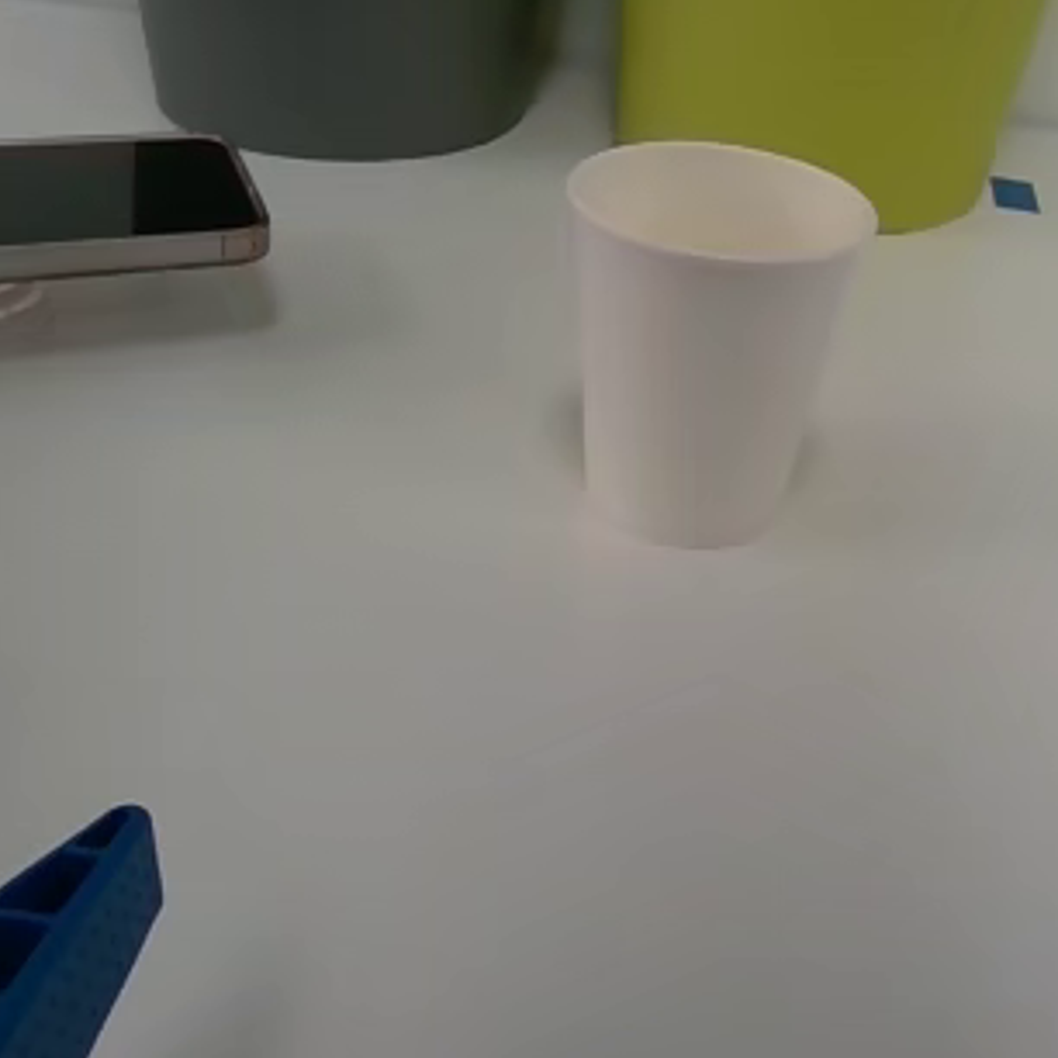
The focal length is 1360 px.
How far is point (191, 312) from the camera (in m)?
0.416
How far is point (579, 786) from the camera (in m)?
0.267
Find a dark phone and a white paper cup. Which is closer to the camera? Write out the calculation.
Dark phone: at (43, 202), depth ≈ 38.0 cm
White paper cup: at (717, 340), depth ≈ 29.5 cm
Depths: 29.5 < 38.0
Answer: white paper cup
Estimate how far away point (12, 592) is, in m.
0.297
